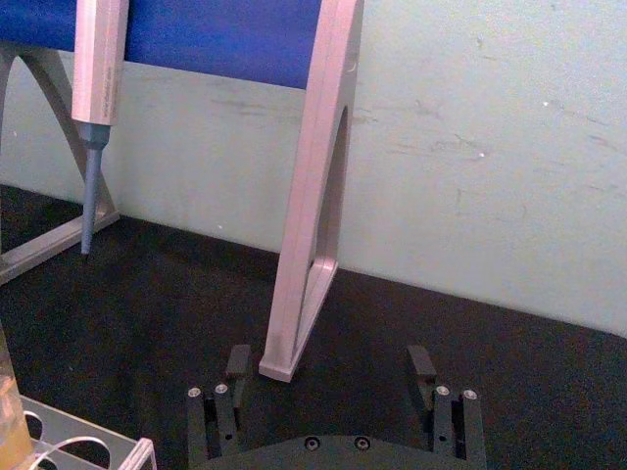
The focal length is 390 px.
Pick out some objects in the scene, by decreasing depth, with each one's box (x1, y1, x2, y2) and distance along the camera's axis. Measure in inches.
1. pipette stand: [0, 41, 120, 285], 13.6 in
2. white pipette: [72, 0, 128, 257], 9.6 in

